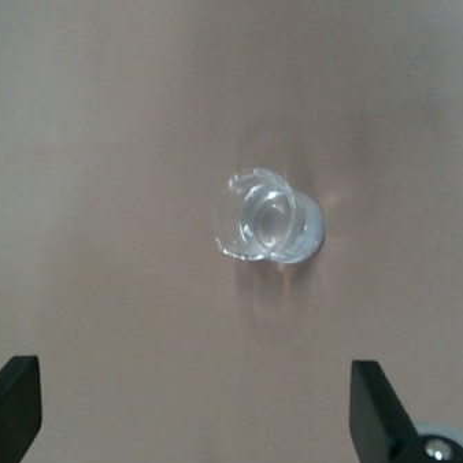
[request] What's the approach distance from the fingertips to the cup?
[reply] approx. 14.2 cm
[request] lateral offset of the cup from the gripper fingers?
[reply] 3.7 cm right
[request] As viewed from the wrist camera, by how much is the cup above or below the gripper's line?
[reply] 1.0 cm up
